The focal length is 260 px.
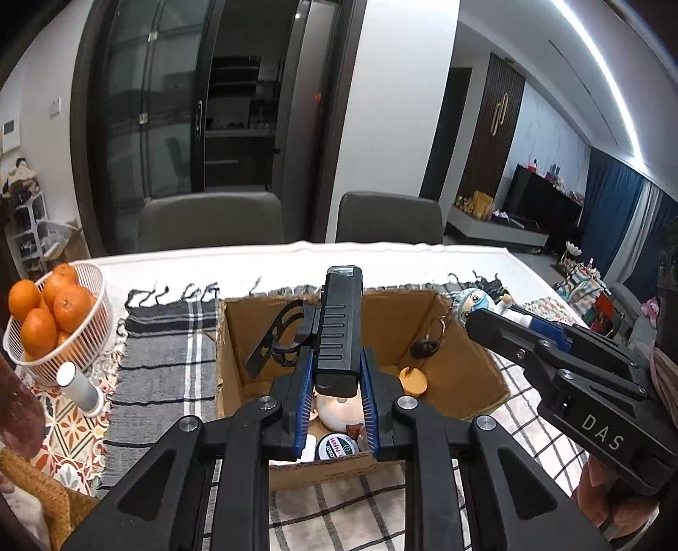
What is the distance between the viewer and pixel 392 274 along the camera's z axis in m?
0.576

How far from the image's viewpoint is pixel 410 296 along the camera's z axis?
272 mm

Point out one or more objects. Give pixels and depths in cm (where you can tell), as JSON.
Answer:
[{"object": "open cardboard box", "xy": [466, 368], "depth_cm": 23.7}, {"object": "white cylinder", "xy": [80, 390]}, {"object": "dangling strap", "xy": [662, 385]}, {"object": "round tin", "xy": [337, 446], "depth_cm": 24.2}]

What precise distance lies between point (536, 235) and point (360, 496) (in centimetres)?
380.5

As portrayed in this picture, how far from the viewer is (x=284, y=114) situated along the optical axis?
1250 millimetres

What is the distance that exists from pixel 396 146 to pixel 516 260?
0.929m

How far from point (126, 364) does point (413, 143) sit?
1616 mm

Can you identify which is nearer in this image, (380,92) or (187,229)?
(187,229)

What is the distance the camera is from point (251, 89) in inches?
95.86

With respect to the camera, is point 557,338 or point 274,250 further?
point 274,250

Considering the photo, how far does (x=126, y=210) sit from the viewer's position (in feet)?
3.744

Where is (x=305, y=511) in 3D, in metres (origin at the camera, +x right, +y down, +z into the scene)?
(-0.031, 0.232, 0.195)

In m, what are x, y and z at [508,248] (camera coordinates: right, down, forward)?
(2.140, -0.496, 2.701)

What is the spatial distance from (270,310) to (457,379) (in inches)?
8.23

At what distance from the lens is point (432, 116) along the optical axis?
1226 millimetres

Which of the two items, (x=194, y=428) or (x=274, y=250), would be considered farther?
(x=274, y=250)

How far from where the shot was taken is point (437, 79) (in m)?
1.073

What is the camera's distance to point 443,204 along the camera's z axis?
9.223ft
